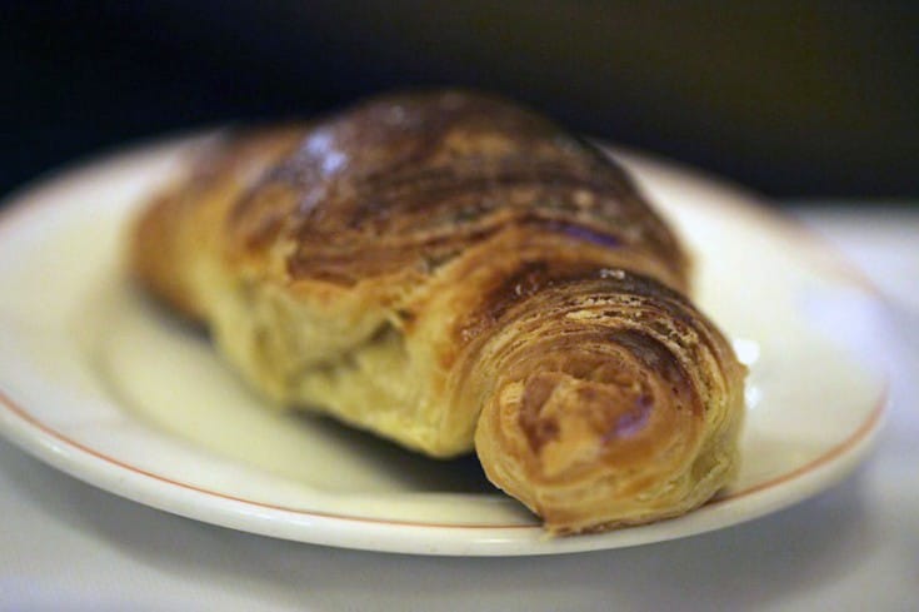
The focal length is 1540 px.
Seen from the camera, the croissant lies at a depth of 10 in.
